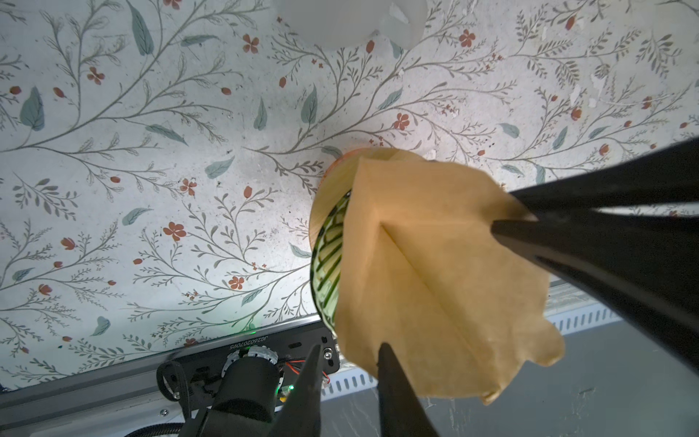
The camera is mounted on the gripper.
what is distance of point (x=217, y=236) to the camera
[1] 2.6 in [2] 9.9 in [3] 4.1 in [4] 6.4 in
2
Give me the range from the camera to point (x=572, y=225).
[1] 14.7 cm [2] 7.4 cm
2
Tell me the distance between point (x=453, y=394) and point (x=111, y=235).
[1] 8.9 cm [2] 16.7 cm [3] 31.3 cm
3
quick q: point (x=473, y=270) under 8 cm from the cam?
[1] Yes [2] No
2
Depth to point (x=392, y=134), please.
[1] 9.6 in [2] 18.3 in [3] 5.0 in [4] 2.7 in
1
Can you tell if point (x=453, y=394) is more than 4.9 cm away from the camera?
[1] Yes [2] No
1
